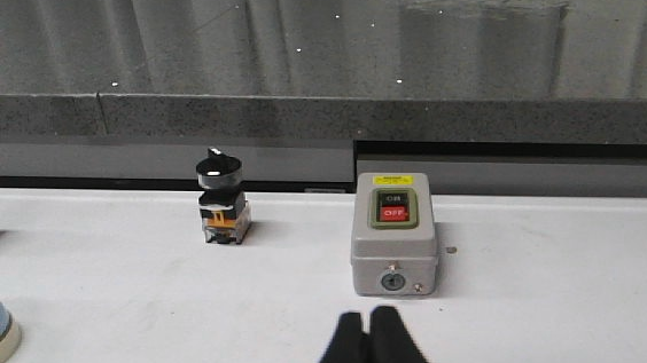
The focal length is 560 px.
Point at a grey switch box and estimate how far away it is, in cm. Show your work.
Location: (394, 229)
Edge pixels: (352, 234), (435, 234)
Size in the image = 435 - 352 = 83 px
Physical size ~ 5.5 cm
Distance = focal length * physical size / size in the image = 560 * 5.5 / 83 = 37.1 cm
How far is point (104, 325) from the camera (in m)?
0.374
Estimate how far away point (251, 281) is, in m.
0.414
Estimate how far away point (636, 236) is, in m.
0.461
